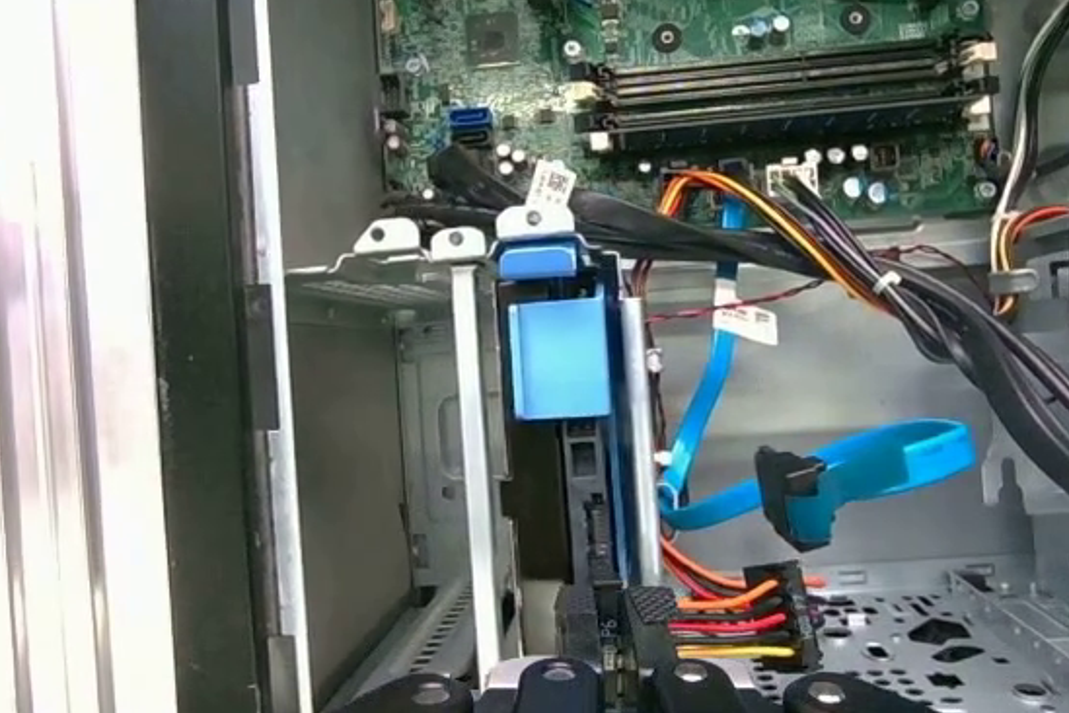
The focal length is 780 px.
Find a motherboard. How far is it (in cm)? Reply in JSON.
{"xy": [629, 14], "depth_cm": 31.5}
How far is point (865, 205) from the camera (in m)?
0.305
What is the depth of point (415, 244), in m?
0.175
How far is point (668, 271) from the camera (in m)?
0.319
